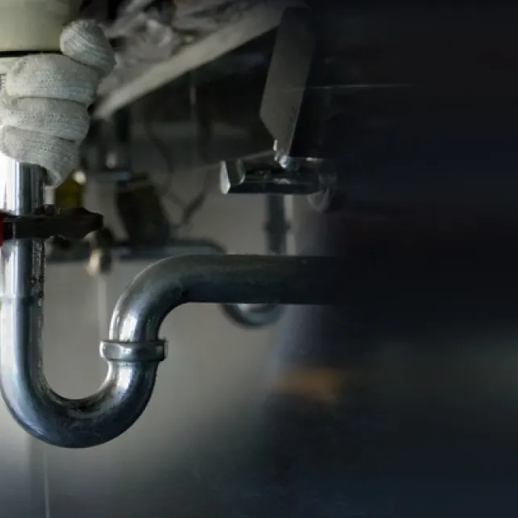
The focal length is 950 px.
Input: Length of the straight line joining the pipe elbow at <87, 410> and the curved drain pipe at <126, 320>? Answer in centimeters.
Output: 8.2 centimetres.
Input: Width across the pipe elbow at <87, 410>, please. Answer in centimeters.
Output: 3.9 centimetres.
